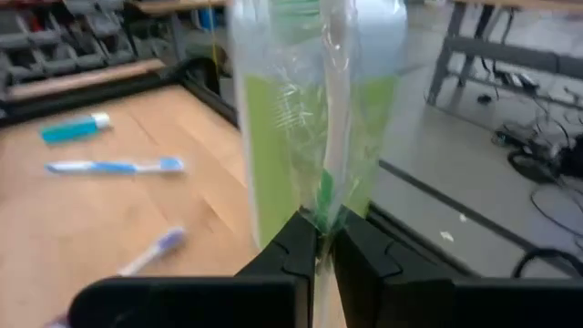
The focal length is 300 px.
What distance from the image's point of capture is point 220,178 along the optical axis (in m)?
0.373

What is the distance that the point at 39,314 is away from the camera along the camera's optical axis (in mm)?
234

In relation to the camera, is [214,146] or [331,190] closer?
[331,190]

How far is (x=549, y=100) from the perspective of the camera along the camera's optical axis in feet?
6.475

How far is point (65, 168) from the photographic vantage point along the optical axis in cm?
38.1

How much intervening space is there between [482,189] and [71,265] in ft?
6.079

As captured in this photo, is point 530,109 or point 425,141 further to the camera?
point 530,109

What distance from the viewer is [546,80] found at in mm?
2054

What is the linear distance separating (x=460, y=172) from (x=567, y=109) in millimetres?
1016

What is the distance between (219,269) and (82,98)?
0.445 m

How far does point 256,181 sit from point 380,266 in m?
0.158

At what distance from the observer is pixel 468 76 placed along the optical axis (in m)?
2.392

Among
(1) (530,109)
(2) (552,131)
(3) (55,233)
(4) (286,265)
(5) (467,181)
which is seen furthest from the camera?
(1) (530,109)

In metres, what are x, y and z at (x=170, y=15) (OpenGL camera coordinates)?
(-0.917, 1.129, -2.189)

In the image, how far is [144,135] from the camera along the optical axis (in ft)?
1.487

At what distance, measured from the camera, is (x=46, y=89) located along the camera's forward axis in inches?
21.86

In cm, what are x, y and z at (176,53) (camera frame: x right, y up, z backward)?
(-94.5, 90.9, -236.9)

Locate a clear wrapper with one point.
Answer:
[325, 137]
